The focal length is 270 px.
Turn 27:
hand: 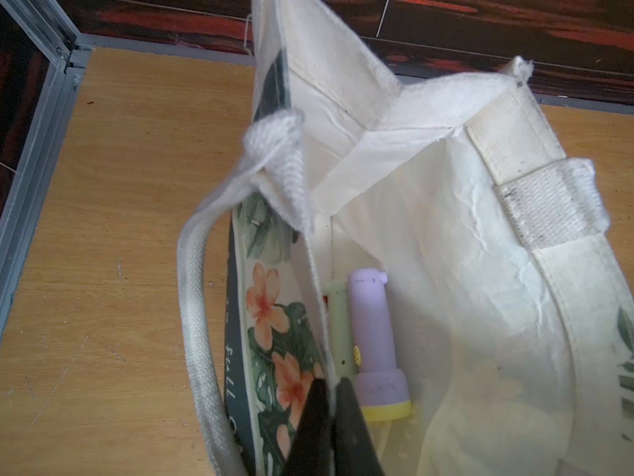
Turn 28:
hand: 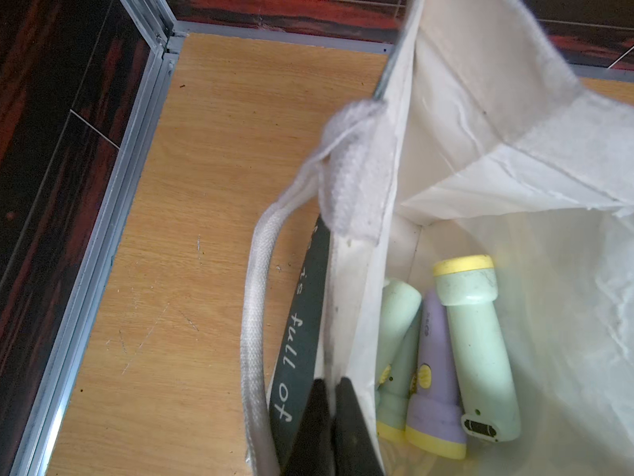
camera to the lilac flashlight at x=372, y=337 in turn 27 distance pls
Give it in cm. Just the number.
23.0

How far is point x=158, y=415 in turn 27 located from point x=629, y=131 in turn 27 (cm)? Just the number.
83.6

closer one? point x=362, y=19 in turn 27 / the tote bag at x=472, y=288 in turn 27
tote bag at x=472, y=288 in turn 27

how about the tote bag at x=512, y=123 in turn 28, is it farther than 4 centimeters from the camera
Yes

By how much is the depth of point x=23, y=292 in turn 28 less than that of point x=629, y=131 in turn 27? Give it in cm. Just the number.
16.6

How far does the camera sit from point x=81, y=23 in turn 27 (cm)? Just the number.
39.5

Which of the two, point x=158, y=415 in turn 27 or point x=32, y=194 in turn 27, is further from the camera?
point x=32, y=194 in turn 27

